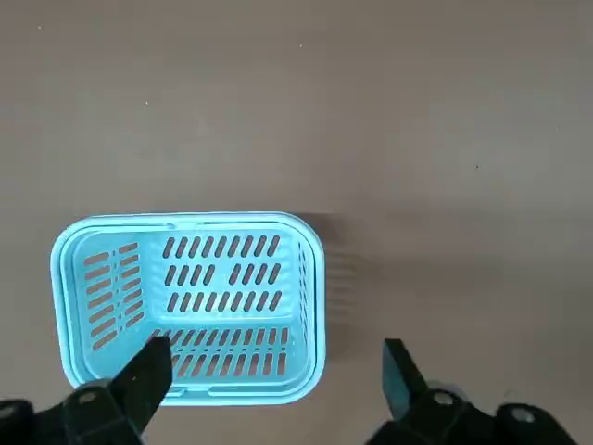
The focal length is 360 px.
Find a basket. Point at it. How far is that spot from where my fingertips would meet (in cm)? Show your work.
Where the fingertips would meet: pixel (279, 344), depth ≈ 15.6 cm
Basket: pixel (310, 278), depth ≈ 42.8 cm
Ahead = object depth - fingertip depth = 42.8 - 15.6 = 27.2 cm
Right of the fingertips ≈ 2.3 cm
Down from the fingertips ≈ 1.0 cm
Distance = √(ahead² + right² + down²) = √(27.2² + 2.3² + 1.0²) = 27.3 cm
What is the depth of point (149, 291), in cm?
60.2
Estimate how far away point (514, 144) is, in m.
0.565
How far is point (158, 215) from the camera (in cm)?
41.5
